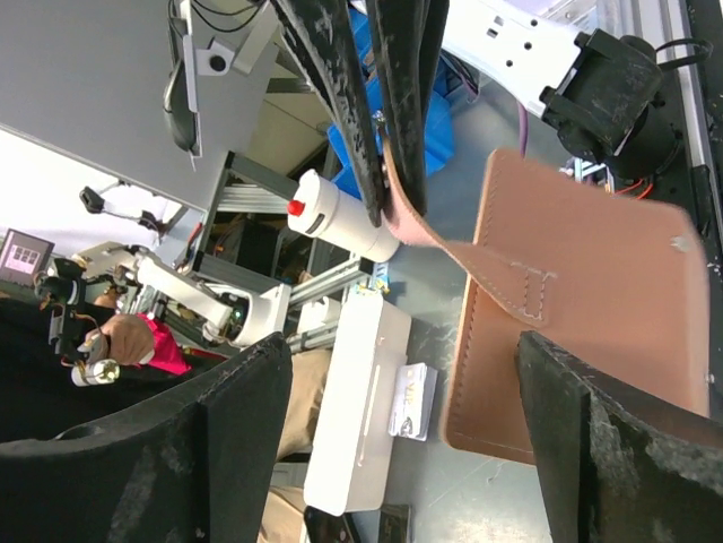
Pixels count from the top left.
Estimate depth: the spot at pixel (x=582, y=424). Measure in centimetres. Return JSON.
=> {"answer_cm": 9.0}
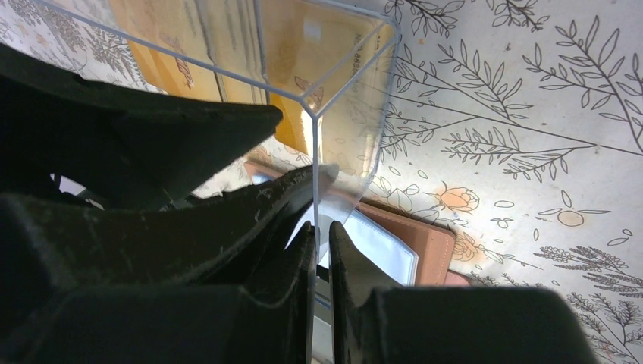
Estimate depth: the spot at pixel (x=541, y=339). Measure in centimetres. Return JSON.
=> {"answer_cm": 3.0}
